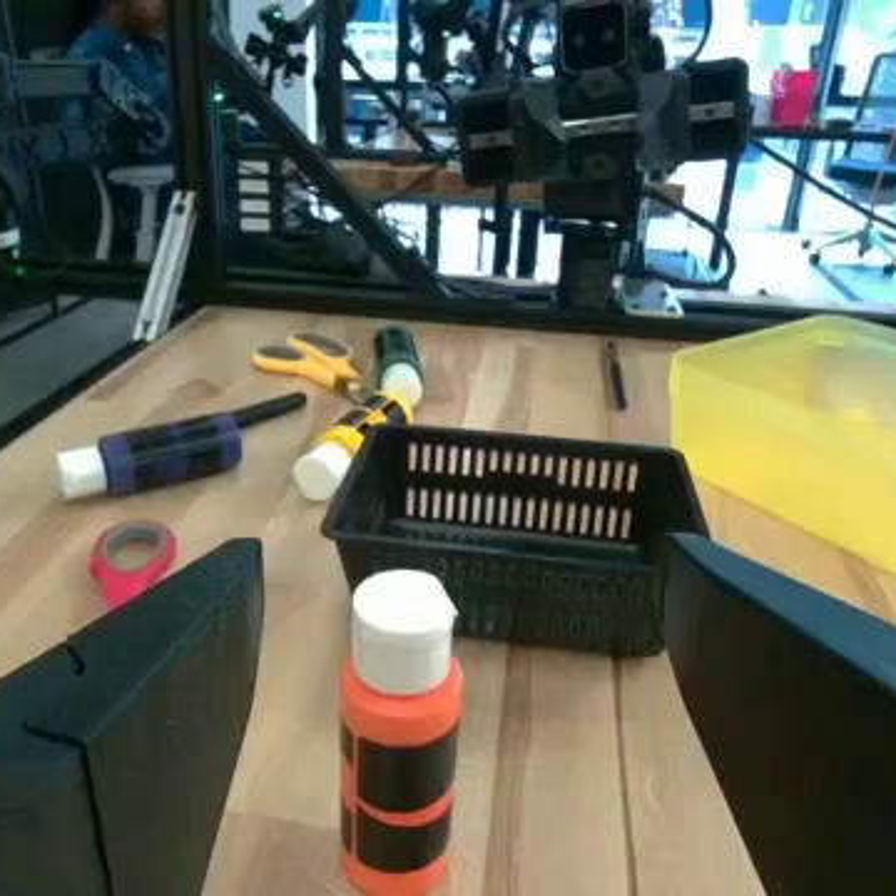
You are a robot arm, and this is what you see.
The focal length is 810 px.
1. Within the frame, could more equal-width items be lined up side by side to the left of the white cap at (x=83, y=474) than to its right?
no
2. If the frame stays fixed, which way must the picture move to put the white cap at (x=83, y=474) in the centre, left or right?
right
